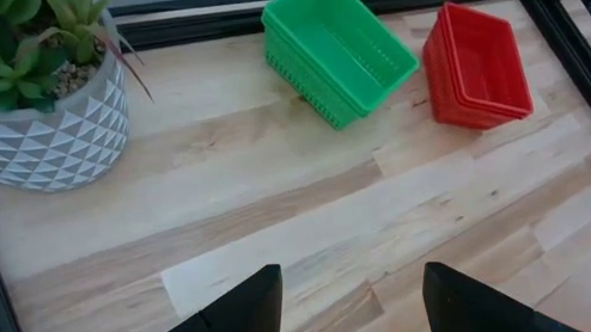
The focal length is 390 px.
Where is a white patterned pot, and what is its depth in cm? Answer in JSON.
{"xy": [43, 152], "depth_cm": 26.7}
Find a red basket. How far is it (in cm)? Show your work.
Location: (474, 71)
Edges: (427, 75), (517, 53)
Apparent size = sqrt((517 - 427)^2 + (75 - 53)^2) = 93 px
Actual size: about 12.7 cm
Distance from the camera = focal length * actual size / apparent size = 390 * 12.7 / 93 = 53.3 cm
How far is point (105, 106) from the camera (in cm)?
27.9
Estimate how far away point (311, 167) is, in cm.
43.5
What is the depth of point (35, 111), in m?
0.236
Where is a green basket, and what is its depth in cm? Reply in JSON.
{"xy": [335, 54], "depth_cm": 48.8}
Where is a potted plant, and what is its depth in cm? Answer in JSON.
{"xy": [30, 103], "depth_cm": 23.5}
